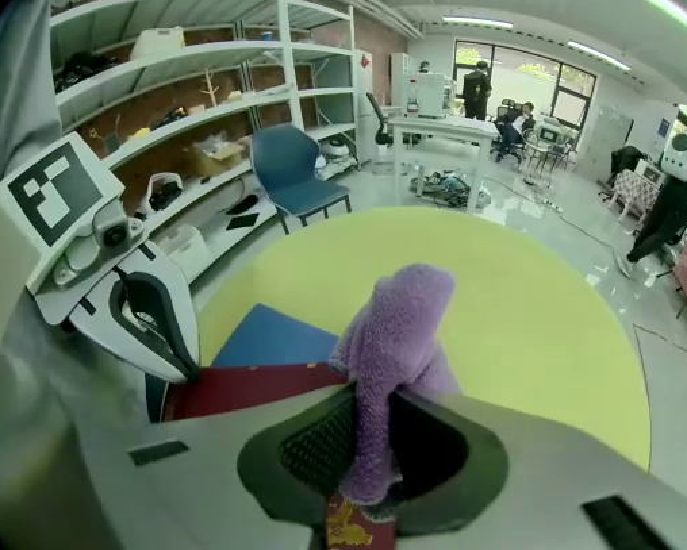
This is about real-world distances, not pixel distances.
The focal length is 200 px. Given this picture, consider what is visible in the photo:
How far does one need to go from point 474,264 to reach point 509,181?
321.2 centimetres

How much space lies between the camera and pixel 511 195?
1937mm

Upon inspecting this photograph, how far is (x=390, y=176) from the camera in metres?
2.46

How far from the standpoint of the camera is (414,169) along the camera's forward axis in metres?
2.47

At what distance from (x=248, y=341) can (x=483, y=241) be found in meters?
0.36

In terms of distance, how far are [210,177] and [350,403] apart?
167.5cm

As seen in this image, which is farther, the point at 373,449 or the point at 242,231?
the point at 242,231

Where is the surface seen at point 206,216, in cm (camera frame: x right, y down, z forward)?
(-135.3, -56.6, 182.9)

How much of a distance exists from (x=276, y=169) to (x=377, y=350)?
4.583 ft

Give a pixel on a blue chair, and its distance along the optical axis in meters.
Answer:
(292,165), 1.263 meters

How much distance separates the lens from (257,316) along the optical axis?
239mm

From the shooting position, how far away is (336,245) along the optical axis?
317mm

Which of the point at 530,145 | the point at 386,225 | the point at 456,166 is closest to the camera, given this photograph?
the point at 386,225

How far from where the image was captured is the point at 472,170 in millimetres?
1000

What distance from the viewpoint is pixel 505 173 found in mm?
2399

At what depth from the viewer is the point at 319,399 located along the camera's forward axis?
0.09 m

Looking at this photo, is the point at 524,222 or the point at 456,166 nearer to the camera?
the point at 456,166

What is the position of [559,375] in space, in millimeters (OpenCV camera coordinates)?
(222, 106, 127)

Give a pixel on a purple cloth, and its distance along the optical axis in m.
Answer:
(399, 339), 0.087 m
